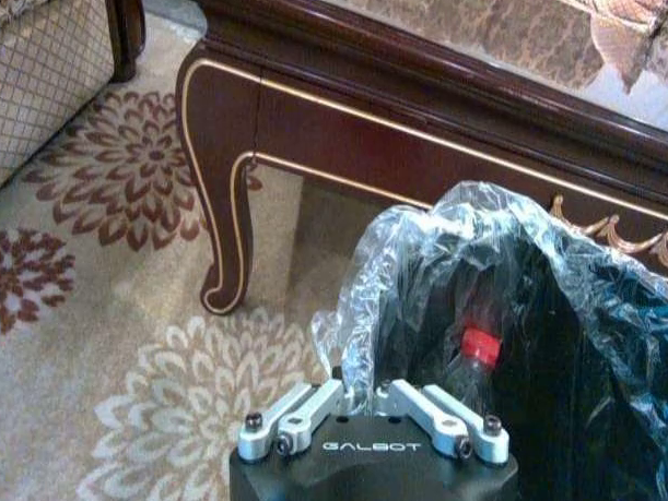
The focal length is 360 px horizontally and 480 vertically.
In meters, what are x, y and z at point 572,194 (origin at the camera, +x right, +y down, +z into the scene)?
(0.398, -0.070, 0.581)

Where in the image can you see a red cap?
(478, 354)

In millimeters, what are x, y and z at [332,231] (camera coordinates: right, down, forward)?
(-3, -41, 1006)

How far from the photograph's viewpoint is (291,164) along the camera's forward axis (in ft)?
1.880

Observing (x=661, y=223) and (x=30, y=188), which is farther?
(x=30, y=188)

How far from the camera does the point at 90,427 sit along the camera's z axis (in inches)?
22.94

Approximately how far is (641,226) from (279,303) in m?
0.707

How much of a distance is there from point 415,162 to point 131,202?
2.336ft

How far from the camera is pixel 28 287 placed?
2.282ft

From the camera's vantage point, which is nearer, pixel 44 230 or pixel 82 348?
pixel 82 348

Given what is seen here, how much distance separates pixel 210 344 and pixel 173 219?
302 millimetres

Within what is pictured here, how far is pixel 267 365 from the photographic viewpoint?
0.720 metres

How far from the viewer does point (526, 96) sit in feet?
1.562

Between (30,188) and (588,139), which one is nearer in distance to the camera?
(588,139)

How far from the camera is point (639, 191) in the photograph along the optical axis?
572mm

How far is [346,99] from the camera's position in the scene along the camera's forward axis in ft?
1.702

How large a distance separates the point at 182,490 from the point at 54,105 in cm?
76.5

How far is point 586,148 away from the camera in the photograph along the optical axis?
538 mm
